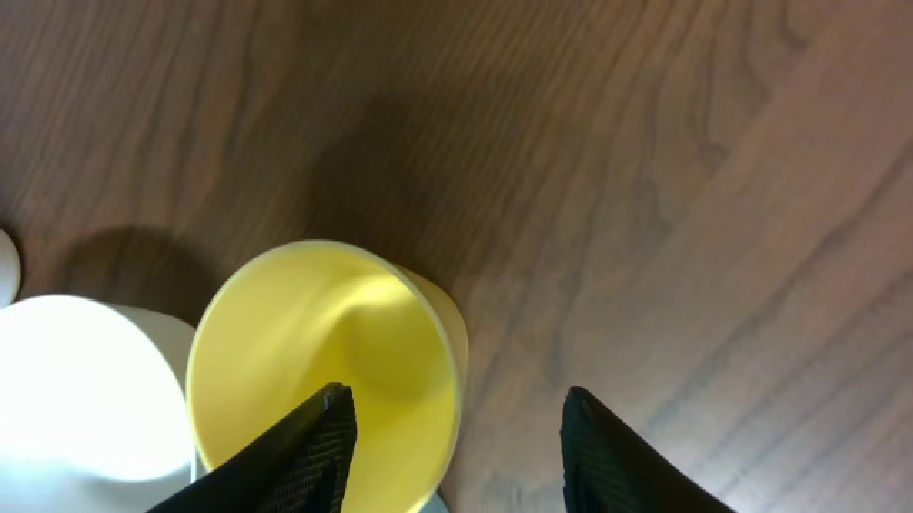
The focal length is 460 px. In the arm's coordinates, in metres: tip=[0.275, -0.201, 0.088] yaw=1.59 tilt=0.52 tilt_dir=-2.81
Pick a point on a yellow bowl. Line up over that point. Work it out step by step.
Yellow bowl: at (340, 334)
Going straight down, the gripper lands at: (493, 353)
Error right in the image ≈ -0.060 m
Error up in the image ≈ 0.008 m
Image right, in the arm's axes = (cos(yaw), sin(yaw)) = (cos(1.59), sin(1.59)) = (-0.019, 1.000)
Image up, in the arm's axes = (-sin(yaw), cos(yaw)) = (-1.000, -0.019)
Move = error right × image right + error up × image up = -0.060 × (-0.019, 1.000) + 0.008 × (-1.000, -0.019) = (-0.007, -0.060) m
New position = tip + move = (0.275, -0.201) + (-0.007, -0.060) = (0.268, -0.261) m
Length of the move = √((-0.007)² + (-0.060)²) = 0.060 m
Already lined up (within 0.02 m)? 0.060 ≥ 0.02, so no
